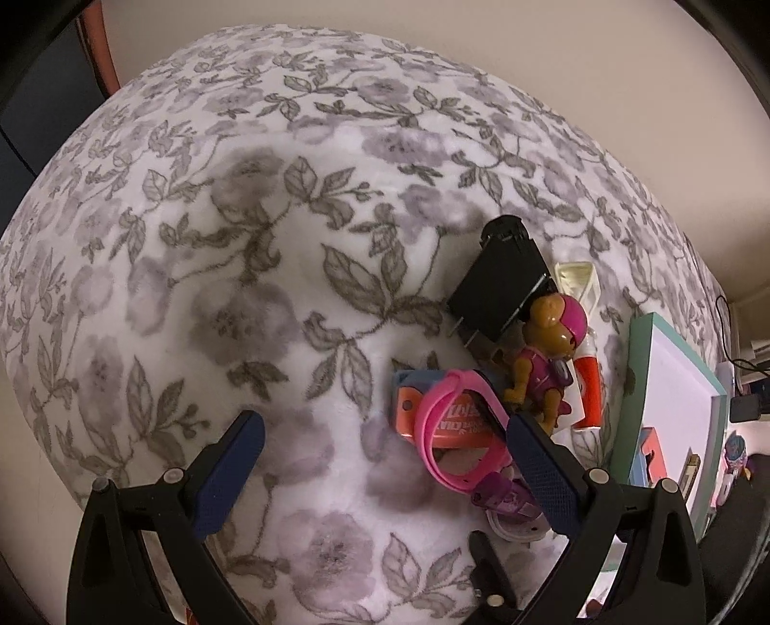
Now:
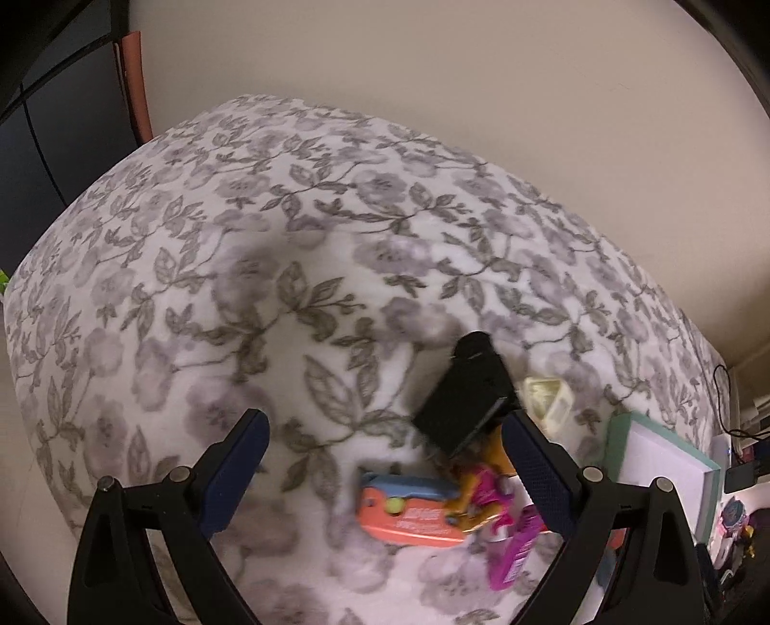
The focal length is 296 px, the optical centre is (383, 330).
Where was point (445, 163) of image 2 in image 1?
[445, 71]
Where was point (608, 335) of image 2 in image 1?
[621, 240]
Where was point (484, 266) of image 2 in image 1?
[498, 160]
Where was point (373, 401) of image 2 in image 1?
[402, 286]
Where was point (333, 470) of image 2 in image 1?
[364, 367]
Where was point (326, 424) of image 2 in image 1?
[352, 315]
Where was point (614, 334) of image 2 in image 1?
[627, 241]
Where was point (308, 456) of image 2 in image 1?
[335, 354]
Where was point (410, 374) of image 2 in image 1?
[437, 259]
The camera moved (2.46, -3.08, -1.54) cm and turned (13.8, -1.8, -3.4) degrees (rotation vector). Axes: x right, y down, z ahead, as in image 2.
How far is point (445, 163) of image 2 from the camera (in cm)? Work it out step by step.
In image 1: (445, 71)
Lens distortion: too large to triangulate
Estimated depth ≈ 36.4 cm
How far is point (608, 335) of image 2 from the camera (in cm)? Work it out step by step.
In image 1: (621, 240)
Lens distortion: too large to triangulate
Estimated depth ≈ 25.9 cm
